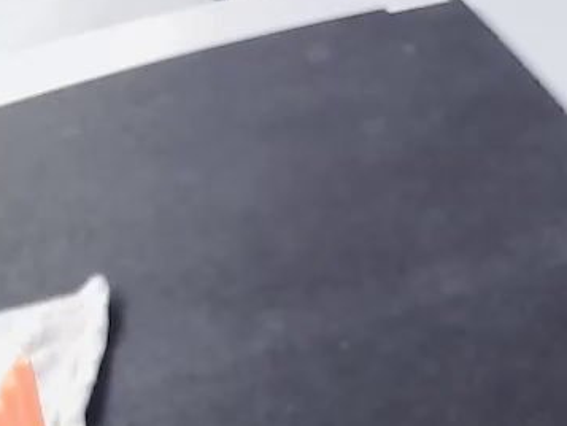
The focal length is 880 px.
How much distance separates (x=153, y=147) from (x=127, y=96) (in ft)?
0.486

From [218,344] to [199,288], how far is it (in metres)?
0.058

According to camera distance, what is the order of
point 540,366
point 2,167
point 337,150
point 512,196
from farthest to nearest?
point 2,167
point 337,150
point 512,196
point 540,366

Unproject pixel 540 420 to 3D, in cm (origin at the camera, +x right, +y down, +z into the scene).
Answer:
(10.9, 8.8, 35.3)

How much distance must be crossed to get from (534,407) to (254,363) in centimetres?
14.3

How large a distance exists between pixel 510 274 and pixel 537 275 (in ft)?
0.049

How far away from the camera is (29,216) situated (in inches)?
25.39

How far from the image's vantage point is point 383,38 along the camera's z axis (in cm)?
81.3

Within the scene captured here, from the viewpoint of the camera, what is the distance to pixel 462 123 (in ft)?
2.030

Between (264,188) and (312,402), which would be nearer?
(312,402)

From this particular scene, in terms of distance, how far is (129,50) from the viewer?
3.233 feet

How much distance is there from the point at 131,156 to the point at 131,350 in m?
0.263

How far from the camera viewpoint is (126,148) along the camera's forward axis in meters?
0.715

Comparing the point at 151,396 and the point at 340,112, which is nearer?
the point at 151,396

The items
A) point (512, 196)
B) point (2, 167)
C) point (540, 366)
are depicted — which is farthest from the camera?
point (2, 167)

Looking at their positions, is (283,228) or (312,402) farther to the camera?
(283,228)

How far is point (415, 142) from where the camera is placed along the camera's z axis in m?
0.607

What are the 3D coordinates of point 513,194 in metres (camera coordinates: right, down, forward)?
(0.139, -0.011, 0.519)

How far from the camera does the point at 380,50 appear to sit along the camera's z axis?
78.5 cm

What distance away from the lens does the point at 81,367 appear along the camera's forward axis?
45.4 centimetres

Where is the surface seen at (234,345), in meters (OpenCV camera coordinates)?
(-0.026, 0.068, 0.449)

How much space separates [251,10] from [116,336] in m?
0.622

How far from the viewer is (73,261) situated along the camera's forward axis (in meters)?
0.567
